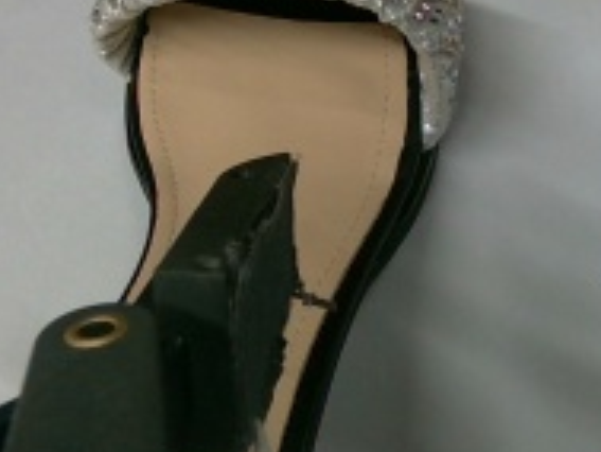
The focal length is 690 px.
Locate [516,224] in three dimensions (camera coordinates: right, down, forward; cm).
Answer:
(5.3, 0.0, 16.5)

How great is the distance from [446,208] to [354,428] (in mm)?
56

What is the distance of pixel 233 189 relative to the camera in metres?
0.09

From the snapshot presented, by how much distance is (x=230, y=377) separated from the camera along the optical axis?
0.08 meters

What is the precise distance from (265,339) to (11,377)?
4.90 inches

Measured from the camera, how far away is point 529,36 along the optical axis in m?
0.18

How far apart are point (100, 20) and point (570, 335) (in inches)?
5.51

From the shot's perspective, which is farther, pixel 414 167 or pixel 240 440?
pixel 414 167

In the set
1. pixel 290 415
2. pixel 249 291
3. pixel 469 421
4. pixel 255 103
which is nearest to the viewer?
pixel 249 291

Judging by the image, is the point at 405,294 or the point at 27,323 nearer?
the point at 405,294

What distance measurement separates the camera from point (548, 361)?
0.15 metres

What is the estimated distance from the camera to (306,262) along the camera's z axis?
148 millimetres

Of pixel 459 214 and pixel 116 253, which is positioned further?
pixel 116 253

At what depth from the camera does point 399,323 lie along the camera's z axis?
165 millimetres

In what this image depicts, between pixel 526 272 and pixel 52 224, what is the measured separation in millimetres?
128

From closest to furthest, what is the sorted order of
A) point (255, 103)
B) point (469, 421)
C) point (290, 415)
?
1. point (290, 415)
2. point (469, 421)
3. point (255, 103)

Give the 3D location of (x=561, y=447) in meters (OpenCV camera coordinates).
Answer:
(0.056, 0.047, 0.146)

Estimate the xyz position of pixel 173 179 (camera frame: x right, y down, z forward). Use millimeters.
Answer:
(-30, -12, 175)

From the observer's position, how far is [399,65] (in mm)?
169

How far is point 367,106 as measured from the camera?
16.8 centimetres

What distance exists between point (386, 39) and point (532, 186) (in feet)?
0.17

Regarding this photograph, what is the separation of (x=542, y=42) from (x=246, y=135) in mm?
84

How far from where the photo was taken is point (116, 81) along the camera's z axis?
0.21m
